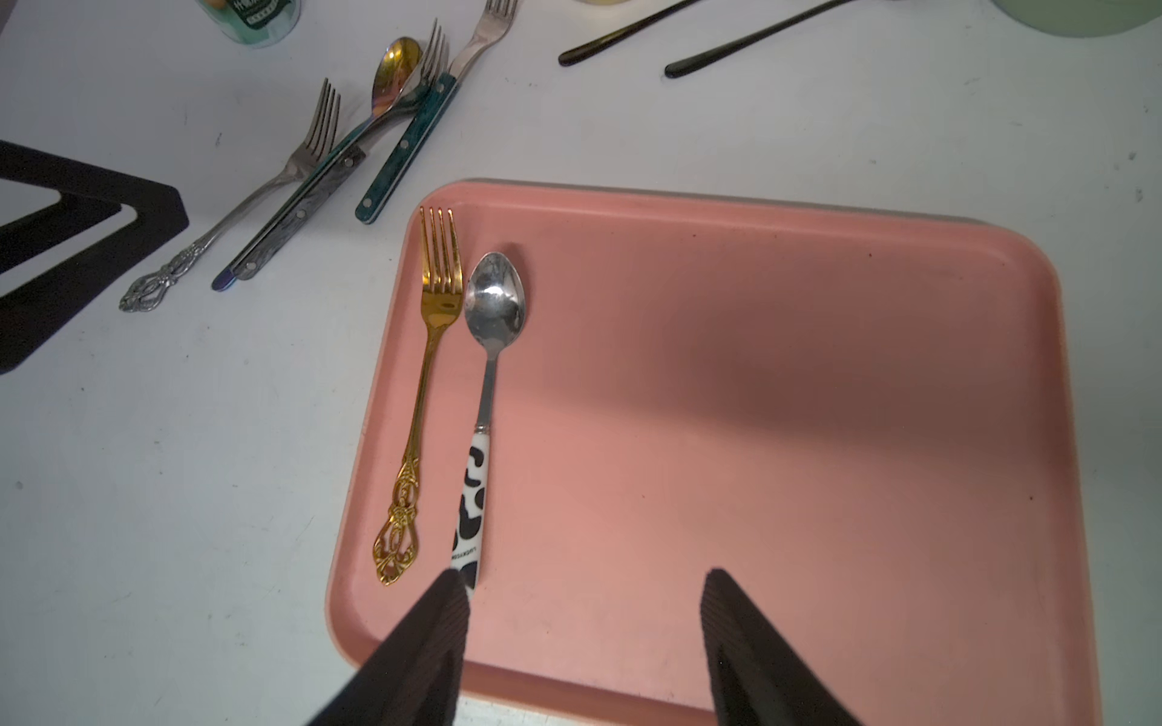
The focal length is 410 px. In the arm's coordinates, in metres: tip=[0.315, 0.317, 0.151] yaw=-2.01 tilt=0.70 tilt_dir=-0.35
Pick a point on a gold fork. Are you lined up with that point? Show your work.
Gold fork: at (442, 298)
Spot straight below the gripper: (602, 516)
Gap right in the picture: about -0.102 m
Gap up in the picture: about 0.121 m
Picture right, in the arm's axes = (cos(yaw), sin(yaw)) = (cos(-2.01), sin(-2.01)) = (-0.425, -0.905)
Picture up, in the arm's axes = (-sin(yaw), cos(yaw)) = (0.905, -0.425)
Move = gap right * picture right + gap up * picture up = -0.102 * (-0.425, -0.905) + 0.121 * (0.905, -0.425) = (0.153, 0.041) m
Goal = tip + move = (0.315, 0.317) + (0.153, 0.041) = (0.468, 0.358) m
Distance to move = sqrt(0.153^2 + 0.041^2) = 0.158 m
Lined up (within 0.02 m)? 0.158 >= 0.02, so no
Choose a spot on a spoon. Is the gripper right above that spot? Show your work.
Spoon: at (494, 293)
Spot straight below the gripper: (602, 516)
Gap right in the picture: about -0.064 m
Gap up in the picture: about 0.117 m
Picture right, in the arm's axes = (cos(yaw), sin(yaw)) = (cos(-2.01), sin(-2.01)) = (-0.425, -0.905)
Picture up, in the arm's axes = (-sin(yaw), cos(yaw)) = (0.905, -0.425)
Move = gap right * picture right + gap up * picture up = -0.064 * (-0.425, -0.905) + 0.117 * (0.905, -0.425) = (0.133, 0.008) m
Goal = tip + move = (0.315, 0.317) + (0.133, 0.008) = (0.448, 0.325) m
Distance to move = sqrt(0.133^2 + 0.008^2) = 0.133 m
Lined up (within 0.02 m)? 0.133 >= 0.02, so no
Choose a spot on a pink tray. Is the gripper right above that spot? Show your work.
Pink tray: at (784, 391)
Spot straight below the gripper: (602, 516)
Gap right in the picture: about 0.105 m
Gap up in the picture: about 0.065 m
Picture right, in the arm's axes = (cos(yaw), sin(yaw)) = (cos(-2.01), sin(-2.01)) = (-0.425, -0.905)
Picture up, in the arm's axes = (-sin(yaw), cos(yaw)) = (0.905, -0.425)
Move = gap right * picture right + gap up * picture up = 0.105 * (-0.425, -0.905) + 0.065 * (0.905, -0.425) = (0.014, -0.123) m
Goal = tip + move = (0.315, 0.317) + (0.014, -0.123) = (0.329, 0.194) m
Distance to move = sqrt(0.014^2 + (-0.123)^2) = 0.124 m
Lined up (within 0.02 m)? 0.124 >= 0.02, so no
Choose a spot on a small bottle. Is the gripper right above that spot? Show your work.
Small bottle: at (256, 23)
Spot straight below the gripper: (602, 516)
Gap right in the picture: about -0.257 m
Gap up in the picture: about 0.321 m
Picture right, in the arm's axes = (cos(yaw), sin(yaw)) = (cos(-2.01), sin(-2.01)) = (-0.425, -0.905)
Picture up, in the arm's axes = (-sin(yaw), cos(yaw)) = (0.905, -0.425)
Move = gap right * picture right + gap up * picture up = -0.257 * (-0.425, -0.905) + 0.321 * (0.905, -0.425) = (0.400, 0.096) m
Goal = tip + move = (0.315, 0.317) + (0.400, 0.096) = (0.715, 0.413) m
Distance to move = sqrt(0.400^2 + 0.096^2) = 0.411 m
Lined up (within 0.02 m)? 0.411 >= 0.02, so no
